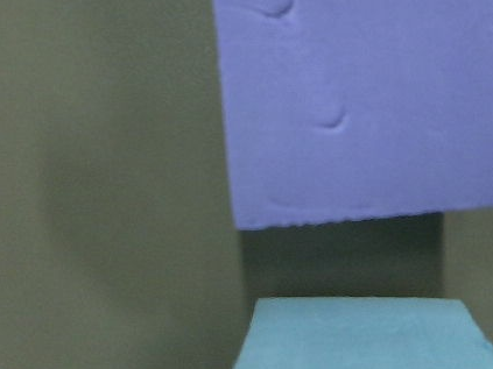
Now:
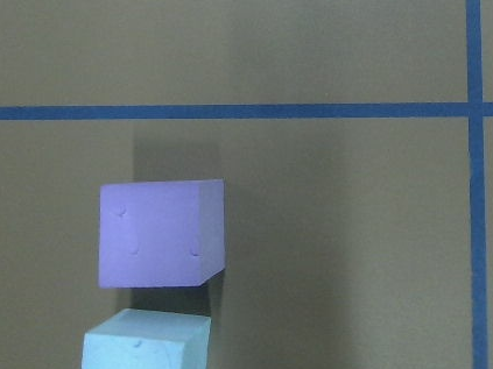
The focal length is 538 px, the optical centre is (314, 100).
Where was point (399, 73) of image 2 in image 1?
out of view
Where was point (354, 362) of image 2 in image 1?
out of view
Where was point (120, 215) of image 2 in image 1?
[279, 18]
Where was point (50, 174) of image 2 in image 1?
out of view
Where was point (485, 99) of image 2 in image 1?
out of view
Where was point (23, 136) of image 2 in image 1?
out of view
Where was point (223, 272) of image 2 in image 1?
hidden
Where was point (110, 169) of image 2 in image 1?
out of view
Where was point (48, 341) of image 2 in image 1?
[55, 353]
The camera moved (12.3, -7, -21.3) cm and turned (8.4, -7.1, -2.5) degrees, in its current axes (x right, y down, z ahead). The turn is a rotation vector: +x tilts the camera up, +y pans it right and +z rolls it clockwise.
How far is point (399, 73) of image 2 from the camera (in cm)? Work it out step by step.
In image 1: out of view, so can't triangulate
Depth ≈ 37.9 cm
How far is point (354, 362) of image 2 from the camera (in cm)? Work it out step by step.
In image 1: out of view, so can't triangulate
Depth ≈ 35.8 cm
